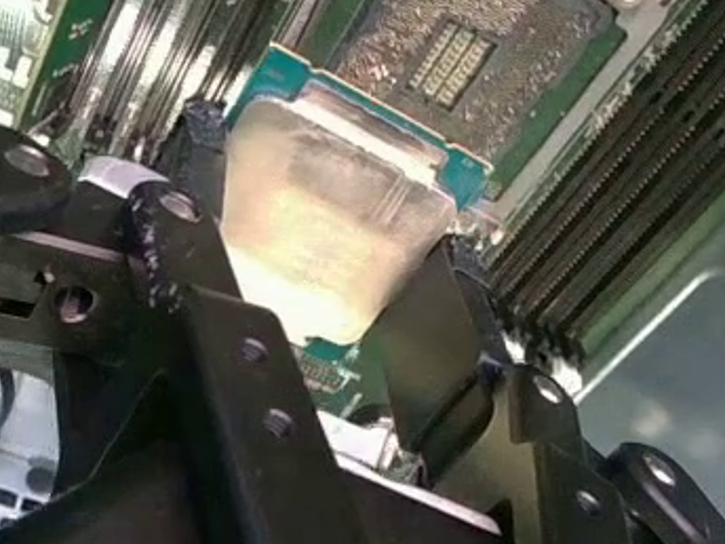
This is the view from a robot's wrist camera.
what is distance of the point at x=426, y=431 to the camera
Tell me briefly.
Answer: Roughly 13.1 centimetres from the viewpoint.
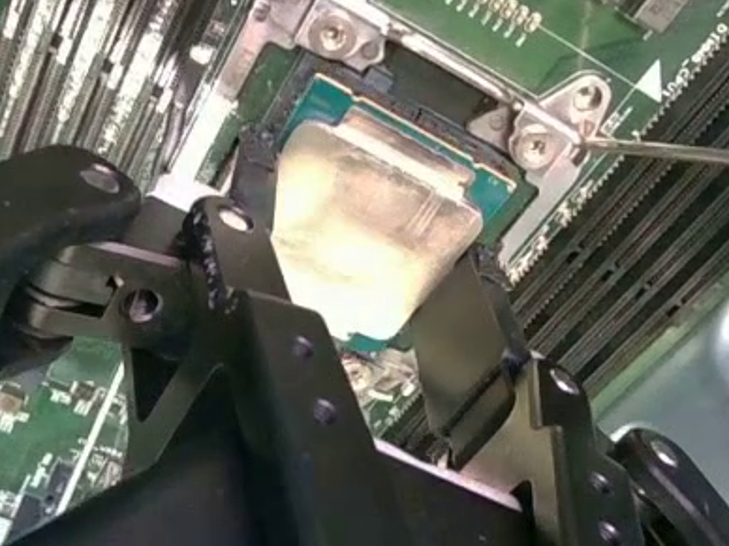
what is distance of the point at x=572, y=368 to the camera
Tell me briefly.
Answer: Roughly 19.1 centimetres from the viewpoint.
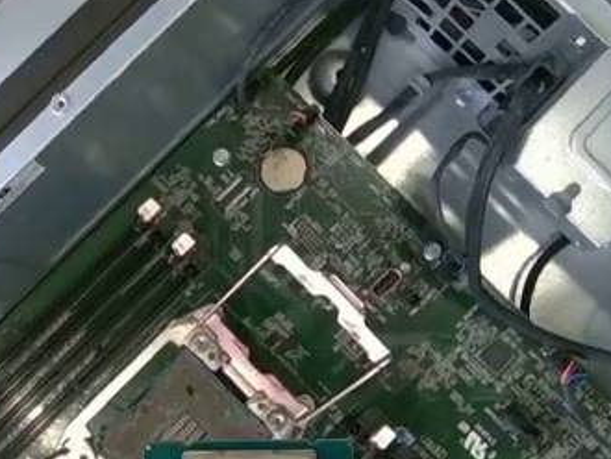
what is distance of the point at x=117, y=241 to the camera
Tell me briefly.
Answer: Roughly 31.1 centimetres from the viewpoint.
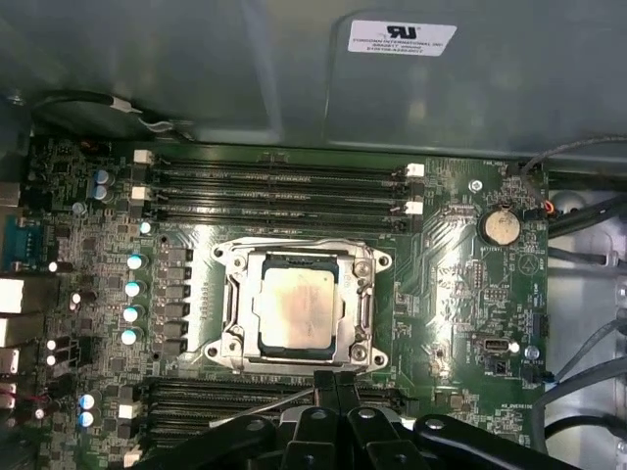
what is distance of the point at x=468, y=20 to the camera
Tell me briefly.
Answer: Roughly 10.5 centimetres from the viewpoint.
